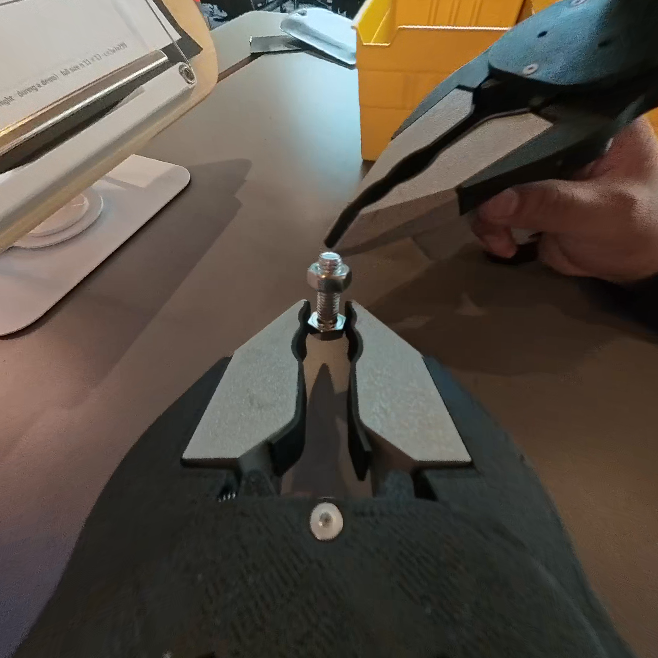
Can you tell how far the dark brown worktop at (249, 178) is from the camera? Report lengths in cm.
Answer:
Maybe 29.2 centimeters.
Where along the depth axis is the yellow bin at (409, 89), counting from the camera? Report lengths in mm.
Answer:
I'd say 226 millimeters.
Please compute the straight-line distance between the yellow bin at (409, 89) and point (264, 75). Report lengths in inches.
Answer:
My estimate is 12.5 inches.
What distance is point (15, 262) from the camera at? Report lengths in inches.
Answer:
Around 9.4 inches.
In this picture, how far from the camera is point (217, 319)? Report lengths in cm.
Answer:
20.6 centimeters, roughly.
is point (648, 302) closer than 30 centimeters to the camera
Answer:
yes
